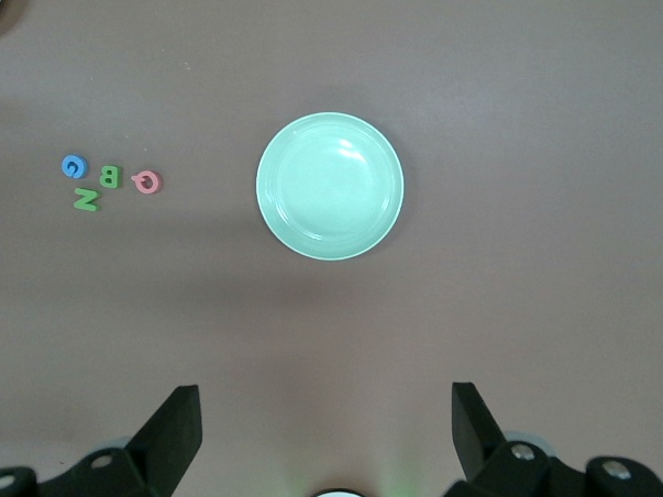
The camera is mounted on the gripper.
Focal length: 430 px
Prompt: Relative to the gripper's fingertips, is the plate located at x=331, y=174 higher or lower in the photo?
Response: Higher

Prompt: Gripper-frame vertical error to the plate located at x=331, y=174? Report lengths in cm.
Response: Up by 9.5 centimeters

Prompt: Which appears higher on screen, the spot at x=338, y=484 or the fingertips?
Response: The fingertips

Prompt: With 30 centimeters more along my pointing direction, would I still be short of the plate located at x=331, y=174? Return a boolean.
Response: True

